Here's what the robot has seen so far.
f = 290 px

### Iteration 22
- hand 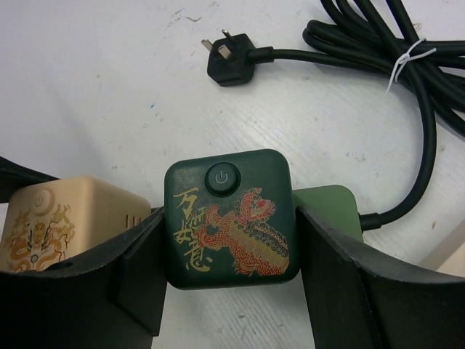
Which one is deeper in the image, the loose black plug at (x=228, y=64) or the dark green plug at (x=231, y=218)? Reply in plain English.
The loose black plug is further away.
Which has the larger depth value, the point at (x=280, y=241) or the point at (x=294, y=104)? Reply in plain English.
The point at (x=294, y=104).
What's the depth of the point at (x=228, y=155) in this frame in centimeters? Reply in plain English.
About 12.6 centimeters.

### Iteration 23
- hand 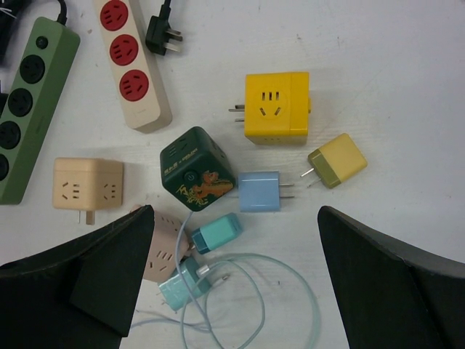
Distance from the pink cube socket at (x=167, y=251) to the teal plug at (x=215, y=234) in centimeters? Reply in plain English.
Roughly 5.1 centimeters.
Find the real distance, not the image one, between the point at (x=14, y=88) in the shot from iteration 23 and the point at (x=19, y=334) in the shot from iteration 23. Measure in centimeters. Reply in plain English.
Approximately 40.8 centimeters.
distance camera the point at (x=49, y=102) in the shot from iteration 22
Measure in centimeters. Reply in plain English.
Looks like 29.9 centimeters.
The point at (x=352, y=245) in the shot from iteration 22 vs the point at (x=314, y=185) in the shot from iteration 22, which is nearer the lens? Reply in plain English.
The point at (x=352, y=245) in the shot from iteration 22 is nearer the lens.
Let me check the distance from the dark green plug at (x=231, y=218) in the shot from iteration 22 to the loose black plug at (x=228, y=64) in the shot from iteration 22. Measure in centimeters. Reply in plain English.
Just about 15.0 centimeters.
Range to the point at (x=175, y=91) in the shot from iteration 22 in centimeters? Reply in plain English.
The depth is 25.5 centimeters.
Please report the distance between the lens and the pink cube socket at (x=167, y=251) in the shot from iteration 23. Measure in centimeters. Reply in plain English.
Somewhere near 28.4 centimeters.
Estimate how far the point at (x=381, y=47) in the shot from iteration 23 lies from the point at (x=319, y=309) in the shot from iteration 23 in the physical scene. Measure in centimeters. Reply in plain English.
About 28.4 centimeters apart.
